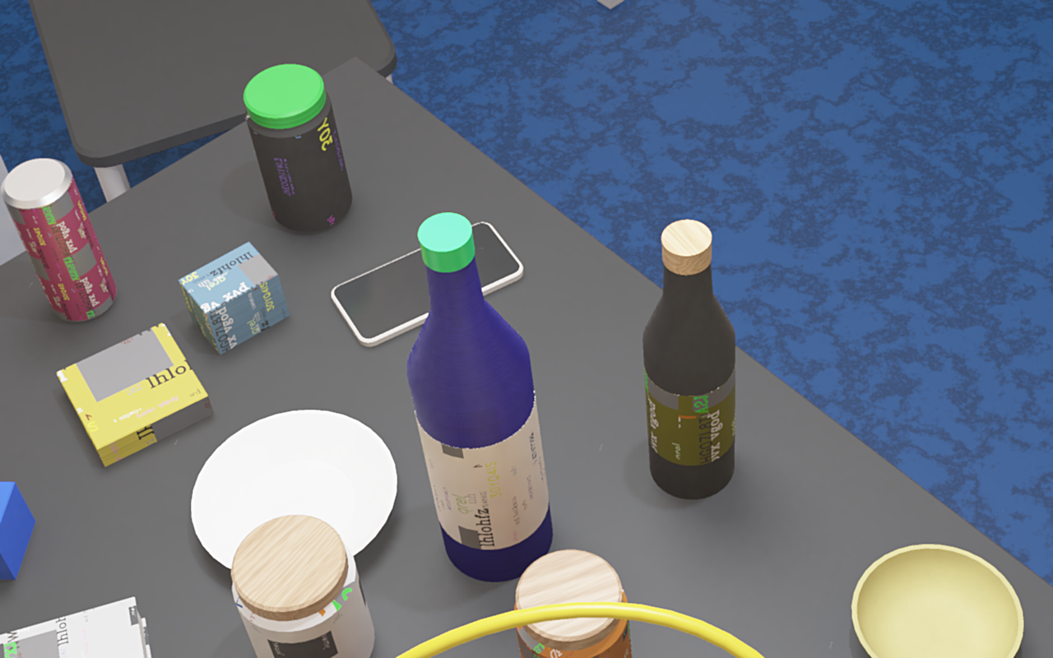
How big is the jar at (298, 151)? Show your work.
Real span ≈ 13.7 cm
Edges: (277, 66), (318, 229)
Apparent span = √((318 − 277)² + (229 − 66)²) = 168 px
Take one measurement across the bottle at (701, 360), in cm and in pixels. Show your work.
Real span ≈ 5.8 cm
Edges: (643, 360), (735, 360)
Apparent span = 735 − 643 = 92 px
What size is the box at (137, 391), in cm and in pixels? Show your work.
Real span ≈ 8.8 cm
Edges: (80, 420), (189, 366)
Apparent span = √((189 − 80)² + (420 − 366)²) = 122 px
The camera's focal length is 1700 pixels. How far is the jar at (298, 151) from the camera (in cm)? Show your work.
Distance = focal length × real span / apparent span = 1700 × 13.7 / 168 = 138.6 cm
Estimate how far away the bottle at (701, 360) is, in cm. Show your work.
Distance = focal length × real span / apparent span = 1700 × 5.8 / 92 = 107.2 cm
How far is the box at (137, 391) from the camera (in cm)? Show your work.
Distance = focal length × real span / apparent span = 1700 × 8.8 / 122 = 122.6 cm
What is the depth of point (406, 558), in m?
1.172
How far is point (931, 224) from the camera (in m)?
2.594
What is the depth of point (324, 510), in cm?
120.0
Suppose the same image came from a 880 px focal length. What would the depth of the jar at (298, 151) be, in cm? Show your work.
Distance = focal length × real span / apparent span = 880 × 13.7 / 168 = 71.8 cm
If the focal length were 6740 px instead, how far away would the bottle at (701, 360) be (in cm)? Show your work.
Distance = focal length × real span / apparent span = 6740 × 5.8 / 92 = 424.9 cm
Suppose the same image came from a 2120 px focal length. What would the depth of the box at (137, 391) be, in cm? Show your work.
Distance = focal length × real span / apparent span = 2120 × 8.8 / 122 = 152.9 cm
